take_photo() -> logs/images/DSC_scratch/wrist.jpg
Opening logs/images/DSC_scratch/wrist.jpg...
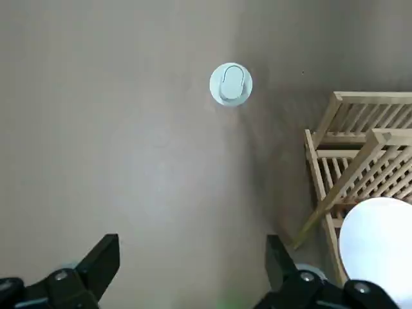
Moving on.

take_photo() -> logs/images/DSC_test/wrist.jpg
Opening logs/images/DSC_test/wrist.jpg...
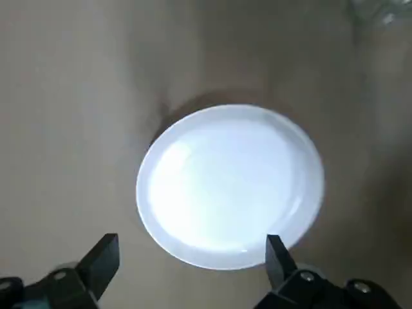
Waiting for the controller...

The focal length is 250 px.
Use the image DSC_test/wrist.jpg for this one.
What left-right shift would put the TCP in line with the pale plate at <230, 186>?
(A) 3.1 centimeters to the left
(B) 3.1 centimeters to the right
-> (B)
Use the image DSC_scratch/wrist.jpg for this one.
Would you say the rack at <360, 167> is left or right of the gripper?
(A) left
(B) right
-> (B)
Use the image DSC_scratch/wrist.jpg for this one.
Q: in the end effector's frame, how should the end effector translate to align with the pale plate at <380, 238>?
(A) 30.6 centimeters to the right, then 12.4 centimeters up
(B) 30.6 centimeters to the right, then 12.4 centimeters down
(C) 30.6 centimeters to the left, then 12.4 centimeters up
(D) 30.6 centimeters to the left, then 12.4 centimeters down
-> (B)
